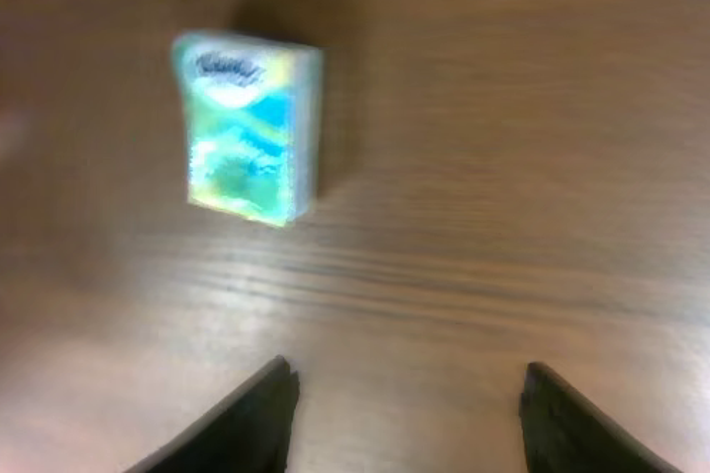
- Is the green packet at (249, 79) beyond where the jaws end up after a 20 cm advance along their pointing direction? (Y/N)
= N.
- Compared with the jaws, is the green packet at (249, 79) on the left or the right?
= left
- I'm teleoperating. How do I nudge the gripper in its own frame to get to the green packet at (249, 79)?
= Left by 6.0 cm, up by 4.5 cm, forward by 10.9 cm.
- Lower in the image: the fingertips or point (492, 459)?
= Point (492, 459).
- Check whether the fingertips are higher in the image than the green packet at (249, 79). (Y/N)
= N.
